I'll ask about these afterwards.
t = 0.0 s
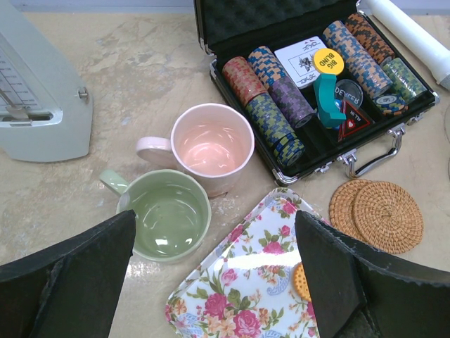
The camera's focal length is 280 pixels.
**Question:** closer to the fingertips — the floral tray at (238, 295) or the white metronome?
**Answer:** the floral tray

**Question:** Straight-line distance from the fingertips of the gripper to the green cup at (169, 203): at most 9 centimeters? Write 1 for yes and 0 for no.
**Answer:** 0

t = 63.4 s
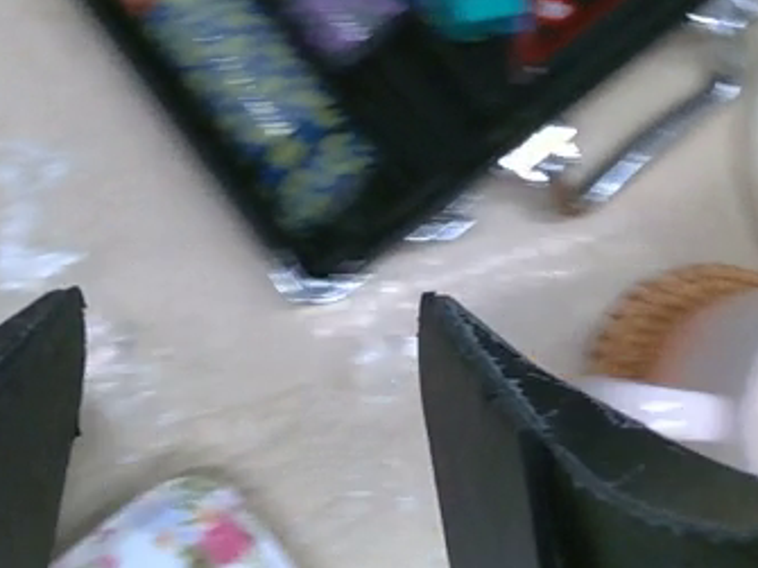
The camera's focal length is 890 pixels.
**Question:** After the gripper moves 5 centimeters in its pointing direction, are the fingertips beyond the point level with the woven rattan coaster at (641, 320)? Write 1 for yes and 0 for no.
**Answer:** 0

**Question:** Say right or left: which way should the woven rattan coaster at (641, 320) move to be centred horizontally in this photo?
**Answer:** left

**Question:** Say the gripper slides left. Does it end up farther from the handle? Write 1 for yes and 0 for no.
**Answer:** 1

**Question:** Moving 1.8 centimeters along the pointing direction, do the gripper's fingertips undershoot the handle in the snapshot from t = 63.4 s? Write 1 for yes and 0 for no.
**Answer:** 1

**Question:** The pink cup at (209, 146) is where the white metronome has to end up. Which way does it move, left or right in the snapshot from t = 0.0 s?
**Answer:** right

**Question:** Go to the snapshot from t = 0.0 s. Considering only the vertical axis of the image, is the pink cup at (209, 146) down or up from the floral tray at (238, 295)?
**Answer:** up

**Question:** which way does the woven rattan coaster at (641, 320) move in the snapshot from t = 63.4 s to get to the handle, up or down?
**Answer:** down

